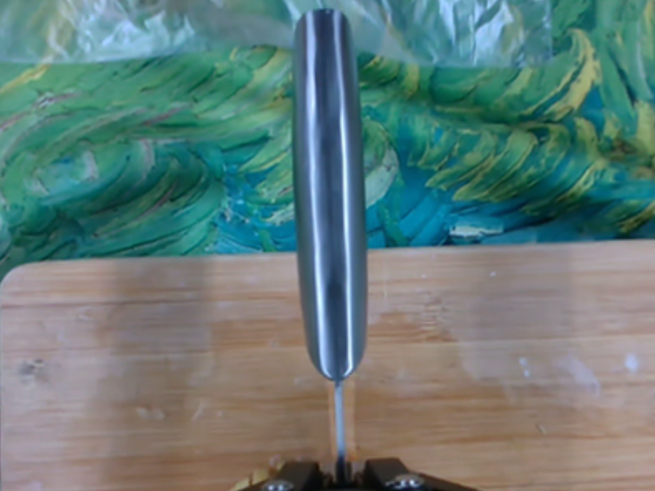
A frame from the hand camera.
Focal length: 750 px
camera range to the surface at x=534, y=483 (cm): 21.8
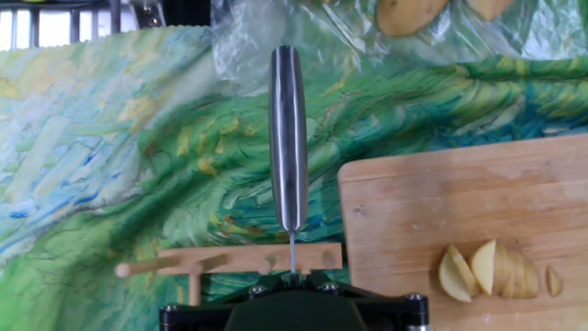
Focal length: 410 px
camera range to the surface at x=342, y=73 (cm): 38.8
